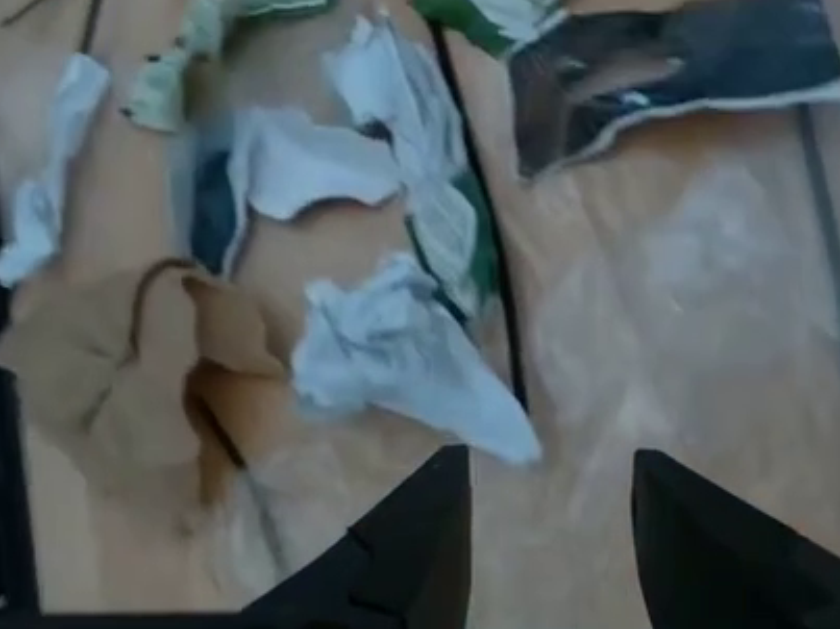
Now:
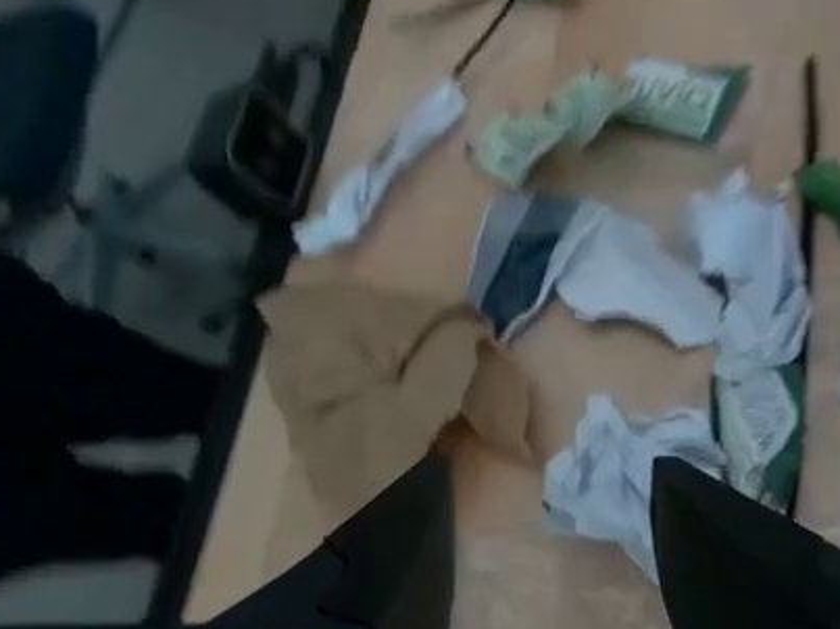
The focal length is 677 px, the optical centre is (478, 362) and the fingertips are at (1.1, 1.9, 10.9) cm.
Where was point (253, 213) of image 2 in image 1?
out of view
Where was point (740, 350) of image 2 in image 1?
[419, 179]
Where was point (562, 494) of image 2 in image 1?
[304, 381]
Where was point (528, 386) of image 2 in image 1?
[257, 304]
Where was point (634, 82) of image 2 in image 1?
out of view
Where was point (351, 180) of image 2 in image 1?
[23, 194]
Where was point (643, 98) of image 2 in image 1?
out of view
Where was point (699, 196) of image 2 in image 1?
[327, 56]
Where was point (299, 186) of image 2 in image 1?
out of view
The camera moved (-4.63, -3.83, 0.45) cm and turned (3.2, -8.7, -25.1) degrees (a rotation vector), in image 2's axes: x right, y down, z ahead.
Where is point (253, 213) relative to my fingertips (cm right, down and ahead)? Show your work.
In image 1: out of view, so can't triangulate
Estimated depth ≈ 31.4 cm
Right of the camera = (x − centre x) × depth ÷ focal length = (253 − 478) × 31.4 ÷ 677 = -10.4 cm
Down from the camera = (y − centre y) × depth ÷ focal length = (213 − 362) × 31.4 ÷ 677 = -6.9 cm
From the fingertips = (right, down, depth) − fingertips = (-10.4, -6.9, 31.4) − (1.1, 1.9, 10.9) = (-11.5, -8.8, 20.5) cm
Between the fingers? no
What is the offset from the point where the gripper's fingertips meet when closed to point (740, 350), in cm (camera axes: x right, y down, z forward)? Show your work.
In image 1: (419, 179)
Lens distortion: small
Without the rotation = (419, 179) rotated by (-3.2, 8.7, 25.1) degrees = (593, 231)
Shift in x = 593 − 740 = -147 px
Pixels from centre = 593 − 478 = 115 px
Depth = (focal length × move right − pixels from centre × move ahead) ÷ shift = (677 × (-4.63) − 115 × 0.45) ÷ (-147) = (-3134.51 − 51.75) ÷ (-147) = -3186.26 ÷ (-147) = 21.7 cm
Right of the camera = (x − centre x) × depth ÷ focal length = (740 − 478) × 21.7 ÷ 677 = 8.4 cm
Down from the camera = (y − centre y) × depth ÷ focal length = (350 − 362) × 21.7 ÷ 677 = -0.4 cm
From the fingertips = (right, down, depth) − fingertips = (8.4, -0.4, 21.7) − (1.1, 1.9, 10.9) = (7.3, -2.3, 10.8) cm
Between the fingers? no
